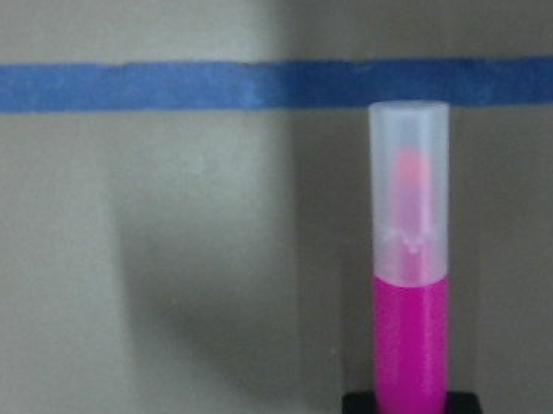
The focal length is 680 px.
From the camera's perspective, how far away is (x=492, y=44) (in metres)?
0.135

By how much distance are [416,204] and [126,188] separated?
2.43 inches

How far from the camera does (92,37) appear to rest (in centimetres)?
14.1

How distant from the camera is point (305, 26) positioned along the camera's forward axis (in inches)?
5.41

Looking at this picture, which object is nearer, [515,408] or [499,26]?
[499,26]

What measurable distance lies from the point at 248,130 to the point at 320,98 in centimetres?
1.7

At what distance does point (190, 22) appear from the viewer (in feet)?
0.456

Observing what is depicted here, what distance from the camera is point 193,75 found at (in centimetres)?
14.2

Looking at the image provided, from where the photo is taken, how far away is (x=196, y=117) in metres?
0.144

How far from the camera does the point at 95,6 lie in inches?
5.50

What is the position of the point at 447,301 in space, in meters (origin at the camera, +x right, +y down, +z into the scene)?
(0.039, 0.021, 0.150)

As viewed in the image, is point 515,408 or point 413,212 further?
point 515,408

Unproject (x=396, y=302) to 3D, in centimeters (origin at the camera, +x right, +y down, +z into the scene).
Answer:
(2.5, 2.0, 14.0)

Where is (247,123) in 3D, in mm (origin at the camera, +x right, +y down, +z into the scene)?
(-6, -18, 144)

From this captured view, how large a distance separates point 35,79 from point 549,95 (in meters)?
0.106

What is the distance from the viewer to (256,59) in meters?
0.140

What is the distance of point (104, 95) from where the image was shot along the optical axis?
0.144m

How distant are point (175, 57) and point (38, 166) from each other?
3.8 cm
